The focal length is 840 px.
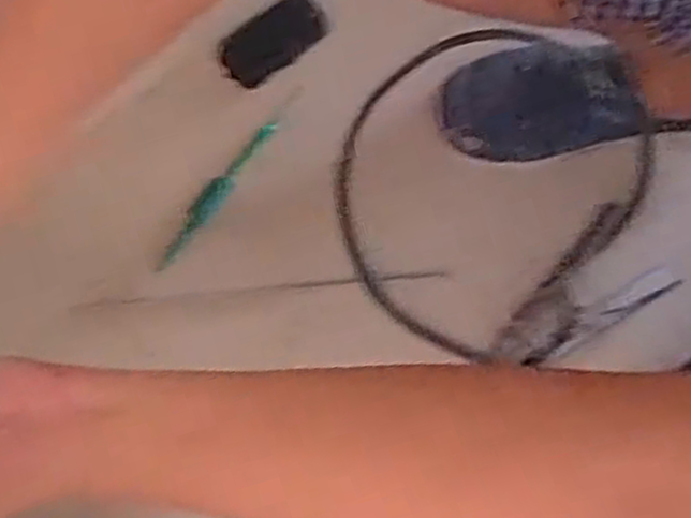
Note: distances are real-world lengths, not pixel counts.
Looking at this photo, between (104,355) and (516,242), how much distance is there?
36.6 cm

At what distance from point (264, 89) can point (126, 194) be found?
0.165 meters

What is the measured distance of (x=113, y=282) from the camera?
2.308ft

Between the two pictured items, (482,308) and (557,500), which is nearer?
(557,500)

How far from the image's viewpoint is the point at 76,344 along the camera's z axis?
678mm

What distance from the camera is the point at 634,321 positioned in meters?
0.745

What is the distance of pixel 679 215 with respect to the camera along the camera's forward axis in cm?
76.9

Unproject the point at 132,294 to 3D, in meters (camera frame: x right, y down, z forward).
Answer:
(-0.185, 0.031, 0.706)

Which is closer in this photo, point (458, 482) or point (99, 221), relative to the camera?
point (458, 482)

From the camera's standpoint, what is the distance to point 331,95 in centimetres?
77.4

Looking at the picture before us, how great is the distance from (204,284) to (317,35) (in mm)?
260

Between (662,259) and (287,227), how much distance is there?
0.316 metres

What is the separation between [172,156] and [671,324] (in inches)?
17.47

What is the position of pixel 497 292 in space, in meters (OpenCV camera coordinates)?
(0.125, 0.029, 0.745)

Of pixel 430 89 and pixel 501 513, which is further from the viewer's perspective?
pixel 430 89

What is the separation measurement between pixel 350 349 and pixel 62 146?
1.253 ft

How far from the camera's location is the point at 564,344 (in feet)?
2.401

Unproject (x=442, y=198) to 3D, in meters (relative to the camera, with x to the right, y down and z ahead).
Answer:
(0.081, -0.053, 0.763)

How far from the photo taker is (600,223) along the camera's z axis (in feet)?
2.497

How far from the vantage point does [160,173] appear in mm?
730

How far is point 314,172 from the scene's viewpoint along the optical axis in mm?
751
